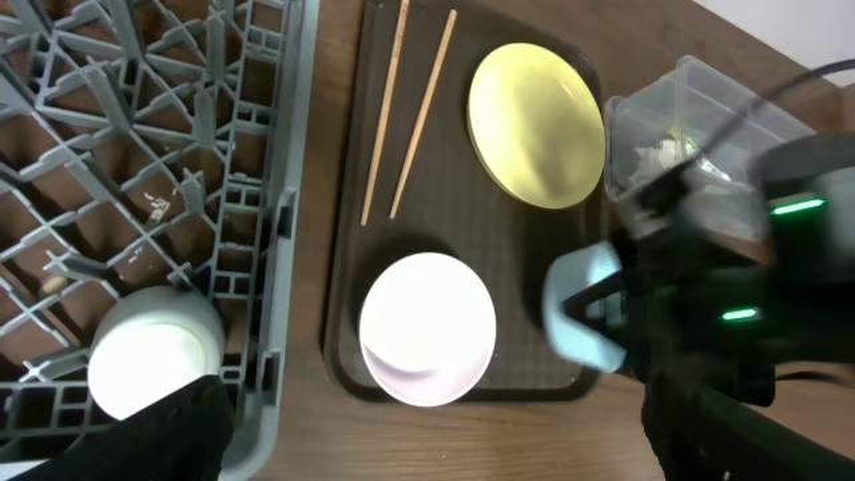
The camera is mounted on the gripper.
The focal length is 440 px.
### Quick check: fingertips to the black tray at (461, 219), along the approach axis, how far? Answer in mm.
321 millimetres

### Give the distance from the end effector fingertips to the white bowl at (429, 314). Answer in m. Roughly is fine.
0.29 metres

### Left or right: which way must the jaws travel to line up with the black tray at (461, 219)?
Right

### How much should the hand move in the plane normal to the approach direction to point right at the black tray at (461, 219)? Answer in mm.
31 millimetres to the right; 97 millimetres down

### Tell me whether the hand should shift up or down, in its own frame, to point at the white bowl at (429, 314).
Down

